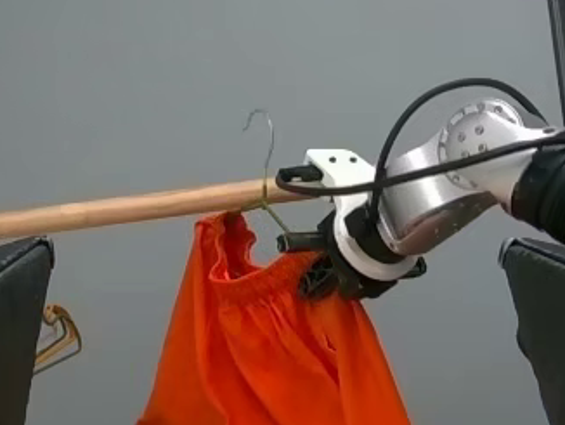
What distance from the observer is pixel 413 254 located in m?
0.481

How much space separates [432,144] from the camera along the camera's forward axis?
0.478 meters

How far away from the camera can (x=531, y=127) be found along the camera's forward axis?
1.446ft

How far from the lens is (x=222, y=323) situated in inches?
23.12

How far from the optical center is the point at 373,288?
51.9cm

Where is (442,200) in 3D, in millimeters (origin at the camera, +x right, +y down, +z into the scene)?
(101, -8, 450)

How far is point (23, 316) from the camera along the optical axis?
88 millimetres

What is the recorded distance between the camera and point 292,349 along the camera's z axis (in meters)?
0.568

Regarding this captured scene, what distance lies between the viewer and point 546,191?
40.0 cm

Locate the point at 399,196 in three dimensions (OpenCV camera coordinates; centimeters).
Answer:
(7.7, -1.0, 46.9)

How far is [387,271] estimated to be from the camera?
0.501 metres
